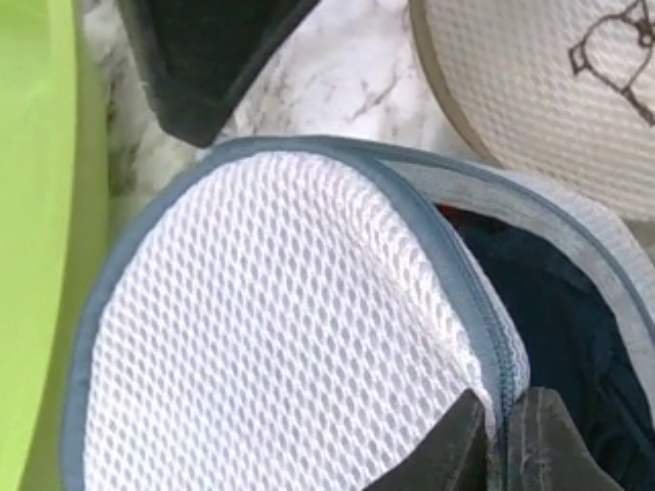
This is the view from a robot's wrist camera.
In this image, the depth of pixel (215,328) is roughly 196 millimetres.
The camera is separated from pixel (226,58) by 208 millimetres.
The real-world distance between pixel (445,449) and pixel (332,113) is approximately 297 millimetres.
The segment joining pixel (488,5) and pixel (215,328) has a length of 159 millimetres.
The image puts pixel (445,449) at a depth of 110 millimetres.
